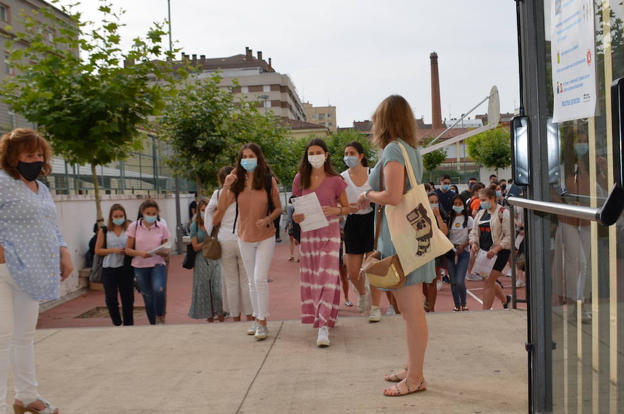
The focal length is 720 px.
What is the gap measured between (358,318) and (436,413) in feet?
10.0

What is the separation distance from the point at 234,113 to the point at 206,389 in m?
19.9

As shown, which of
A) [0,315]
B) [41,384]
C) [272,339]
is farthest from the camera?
[272,339]

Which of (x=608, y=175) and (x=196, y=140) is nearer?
(x=608, y=175)

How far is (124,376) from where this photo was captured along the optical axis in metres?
5.58

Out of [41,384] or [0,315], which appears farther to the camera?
[41,384]

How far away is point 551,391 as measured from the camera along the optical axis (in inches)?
103

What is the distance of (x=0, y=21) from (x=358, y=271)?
135 feet

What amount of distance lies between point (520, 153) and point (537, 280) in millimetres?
476

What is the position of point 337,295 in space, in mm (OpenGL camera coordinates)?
(232, -806, -6547)

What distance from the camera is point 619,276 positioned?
1.98m

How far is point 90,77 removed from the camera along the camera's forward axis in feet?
37.3

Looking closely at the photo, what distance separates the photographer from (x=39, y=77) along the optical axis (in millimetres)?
11237

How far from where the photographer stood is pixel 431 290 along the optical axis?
8.41 m

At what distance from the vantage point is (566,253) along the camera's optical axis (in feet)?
7.93

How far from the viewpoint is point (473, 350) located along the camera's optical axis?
5733mm

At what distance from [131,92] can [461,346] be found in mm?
7523

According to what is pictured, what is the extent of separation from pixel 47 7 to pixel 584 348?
38.8ft

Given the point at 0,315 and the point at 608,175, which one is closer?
the point at 608,175

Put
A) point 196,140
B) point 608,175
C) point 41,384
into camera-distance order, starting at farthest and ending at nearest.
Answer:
point 196,140, point 41,384, point 608,175

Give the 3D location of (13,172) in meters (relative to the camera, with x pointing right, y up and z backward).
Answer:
(-1.76, 0.20, -4.39)

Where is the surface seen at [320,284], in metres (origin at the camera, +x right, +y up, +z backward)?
(0.08, -0.71, -6.58)

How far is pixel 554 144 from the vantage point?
8.14ft
